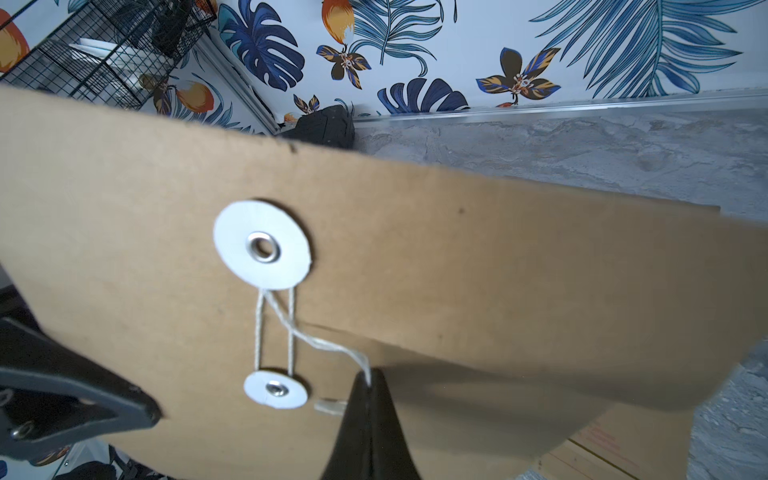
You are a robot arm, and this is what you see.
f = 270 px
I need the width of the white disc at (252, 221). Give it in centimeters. 2.4
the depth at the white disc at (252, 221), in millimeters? 62
